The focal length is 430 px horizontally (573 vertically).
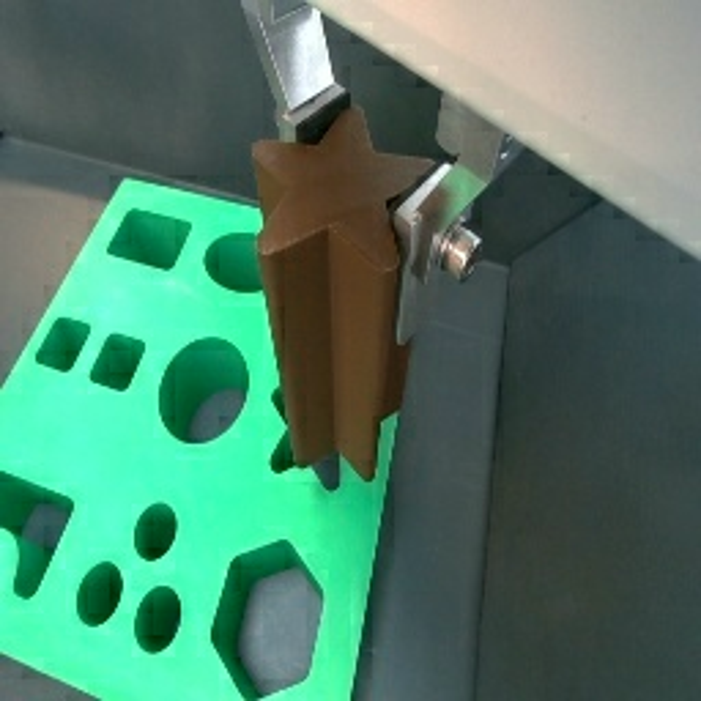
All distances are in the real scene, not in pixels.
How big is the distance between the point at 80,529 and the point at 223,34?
26.7 cm

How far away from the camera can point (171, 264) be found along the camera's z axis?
339mm

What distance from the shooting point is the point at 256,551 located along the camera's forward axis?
0.214 meters

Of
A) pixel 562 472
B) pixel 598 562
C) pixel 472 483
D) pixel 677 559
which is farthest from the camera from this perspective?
pixel 472 483

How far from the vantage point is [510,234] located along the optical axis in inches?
12.90

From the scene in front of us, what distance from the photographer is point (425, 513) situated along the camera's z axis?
0.875 ft

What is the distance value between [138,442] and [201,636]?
8.7 cm

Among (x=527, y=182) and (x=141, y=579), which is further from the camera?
(x=527, y=182)

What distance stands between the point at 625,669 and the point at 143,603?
217 mm

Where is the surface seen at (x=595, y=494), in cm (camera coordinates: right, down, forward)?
(12.9, 5.5, 21.6)

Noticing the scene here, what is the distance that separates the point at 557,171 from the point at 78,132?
413mm

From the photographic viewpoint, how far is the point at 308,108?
15.0cm

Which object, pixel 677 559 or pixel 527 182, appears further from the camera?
pixel 527 182

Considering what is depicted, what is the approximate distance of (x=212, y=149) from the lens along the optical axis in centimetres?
37.1

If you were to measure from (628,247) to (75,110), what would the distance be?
45.2 centimetres

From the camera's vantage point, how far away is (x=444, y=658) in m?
0.235

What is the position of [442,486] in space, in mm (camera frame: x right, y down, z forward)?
(64, 65, 274)

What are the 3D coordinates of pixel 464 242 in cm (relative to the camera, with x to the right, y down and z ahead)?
(3.2, -2.1, 11.2)

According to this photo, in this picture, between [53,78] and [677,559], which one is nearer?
[677,559]

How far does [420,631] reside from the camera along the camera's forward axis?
24.1cm

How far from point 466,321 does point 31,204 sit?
0.389m

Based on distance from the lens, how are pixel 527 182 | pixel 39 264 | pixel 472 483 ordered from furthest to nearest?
pixel 39 264 → pixel 527 182 → pixel 472 483

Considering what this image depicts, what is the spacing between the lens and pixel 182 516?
219mm
